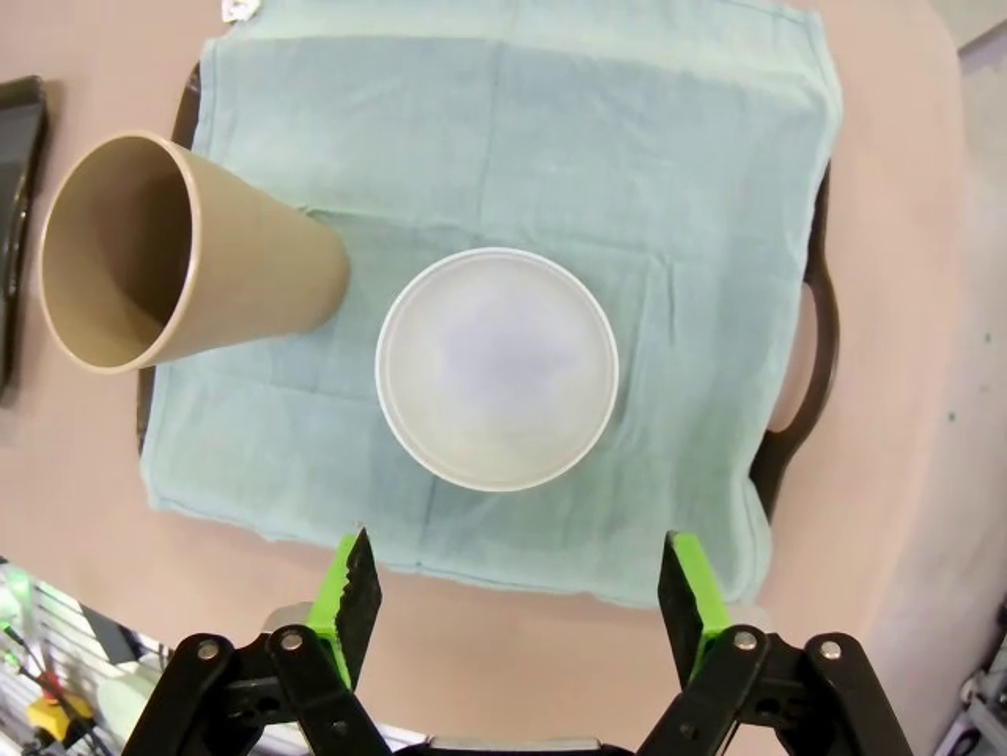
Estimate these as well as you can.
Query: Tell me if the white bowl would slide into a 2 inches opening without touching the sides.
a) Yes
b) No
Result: b
